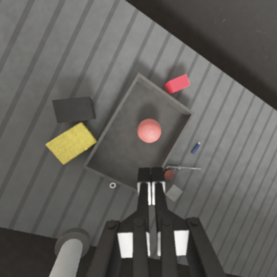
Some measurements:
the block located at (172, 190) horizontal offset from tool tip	right by 7.2 cm
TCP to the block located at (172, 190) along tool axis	22.8 cm
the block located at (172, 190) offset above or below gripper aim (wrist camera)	down by 23.0 cm
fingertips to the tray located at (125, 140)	30.0 cm
